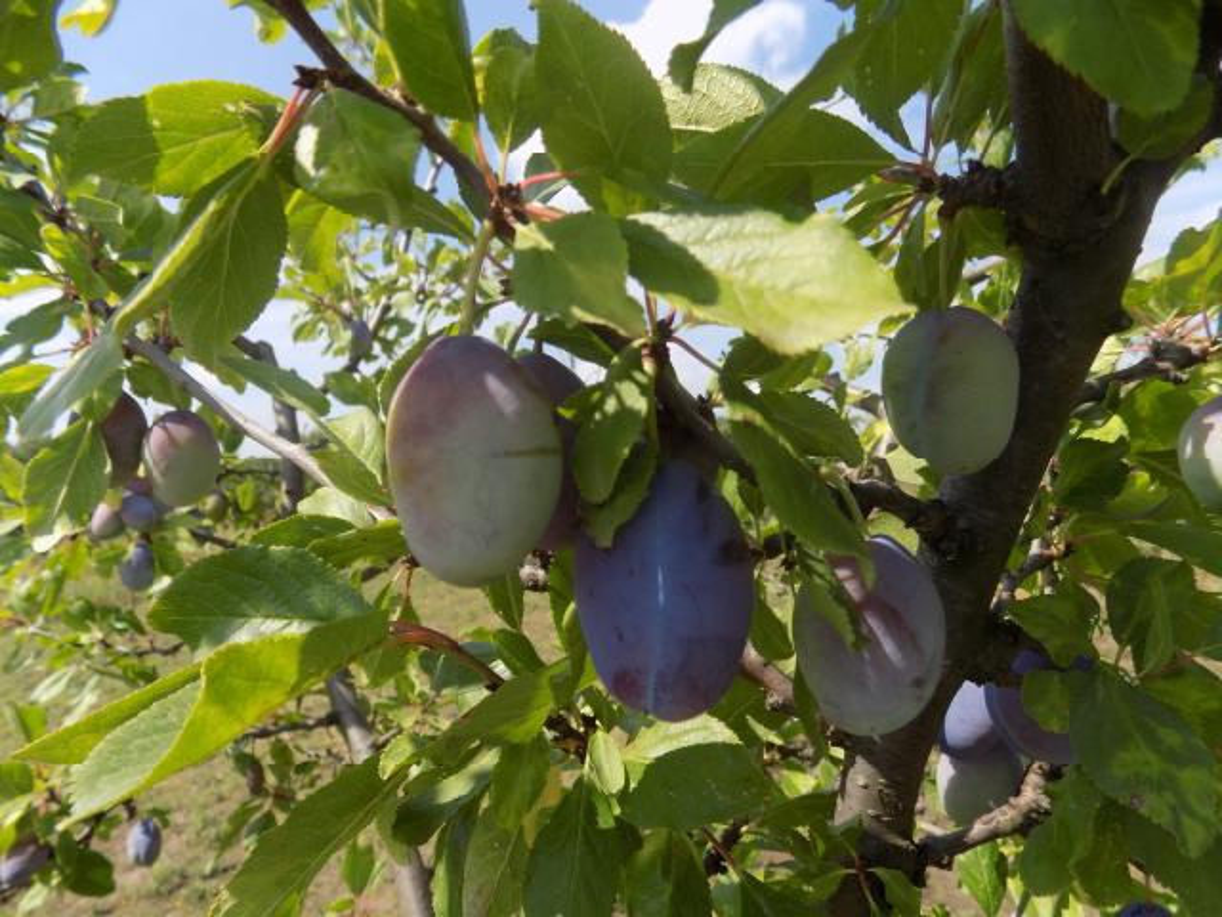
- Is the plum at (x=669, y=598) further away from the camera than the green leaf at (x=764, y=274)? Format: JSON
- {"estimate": true}
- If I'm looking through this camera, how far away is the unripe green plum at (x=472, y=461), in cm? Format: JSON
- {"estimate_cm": 25.2}
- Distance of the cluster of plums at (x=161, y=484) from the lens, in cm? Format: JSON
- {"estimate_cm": 71.0}
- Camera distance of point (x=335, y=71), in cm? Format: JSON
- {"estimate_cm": 25.9}
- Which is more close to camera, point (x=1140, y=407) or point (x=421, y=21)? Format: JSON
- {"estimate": "point (x=421, y=21)"}
